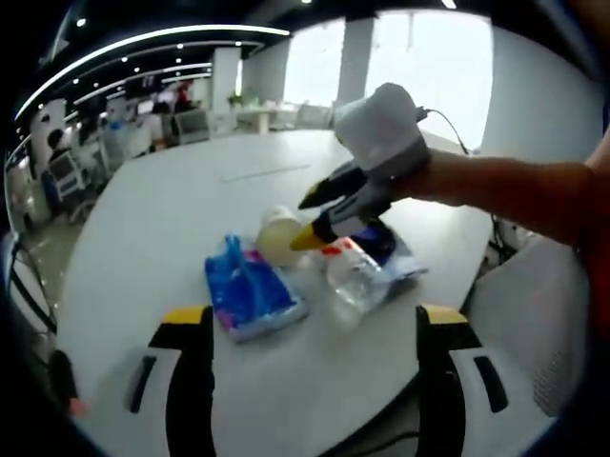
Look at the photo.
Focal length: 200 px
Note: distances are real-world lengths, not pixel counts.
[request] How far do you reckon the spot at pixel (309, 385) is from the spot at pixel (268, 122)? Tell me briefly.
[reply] They're about 3836 mm apart.
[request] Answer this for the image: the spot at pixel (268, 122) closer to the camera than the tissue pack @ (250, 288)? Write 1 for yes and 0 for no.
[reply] 0
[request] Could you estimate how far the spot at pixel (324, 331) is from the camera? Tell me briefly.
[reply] Estimated at 208 mm.
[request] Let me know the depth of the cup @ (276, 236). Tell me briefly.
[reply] About 259 mm.
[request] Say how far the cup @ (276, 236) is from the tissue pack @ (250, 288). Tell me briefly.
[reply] Close to 80 mm.
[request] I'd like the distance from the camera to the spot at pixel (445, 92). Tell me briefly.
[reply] 1567 mm or so.
